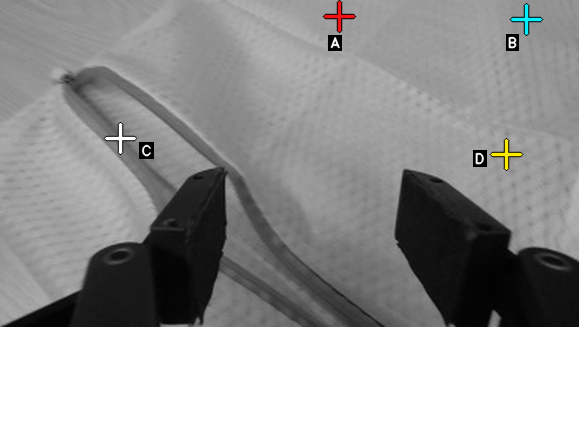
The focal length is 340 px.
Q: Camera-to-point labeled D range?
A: Maybe 17.3 centimetres.
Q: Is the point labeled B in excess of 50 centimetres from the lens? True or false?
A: False.
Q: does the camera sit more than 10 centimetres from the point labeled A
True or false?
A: True.
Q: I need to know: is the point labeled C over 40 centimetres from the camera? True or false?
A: False.
